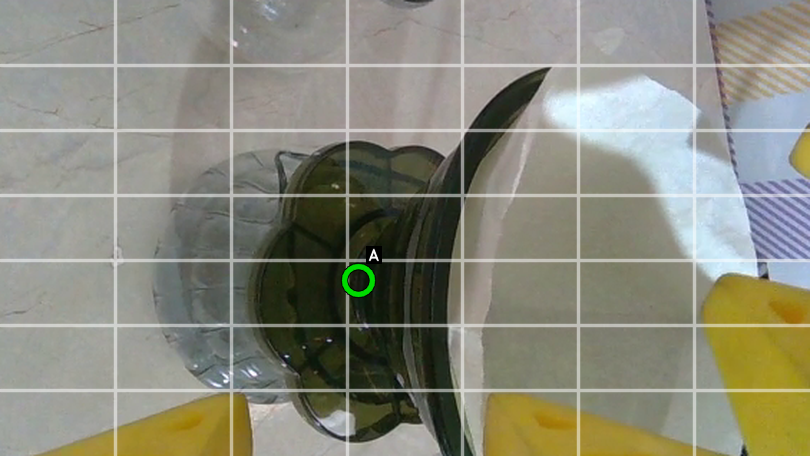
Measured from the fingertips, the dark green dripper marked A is 7.7 cm away.
